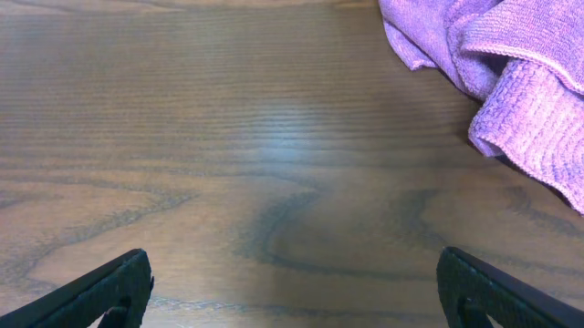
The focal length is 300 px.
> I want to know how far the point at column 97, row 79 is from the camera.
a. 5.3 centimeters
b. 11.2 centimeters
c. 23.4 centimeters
c
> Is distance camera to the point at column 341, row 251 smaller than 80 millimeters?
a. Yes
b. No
b
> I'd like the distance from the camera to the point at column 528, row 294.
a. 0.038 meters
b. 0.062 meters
b
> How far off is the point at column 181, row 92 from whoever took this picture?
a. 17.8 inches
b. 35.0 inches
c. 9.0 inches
c
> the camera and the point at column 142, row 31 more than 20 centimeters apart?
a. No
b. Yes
b
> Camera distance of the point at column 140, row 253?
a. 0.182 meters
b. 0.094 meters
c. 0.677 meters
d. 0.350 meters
b
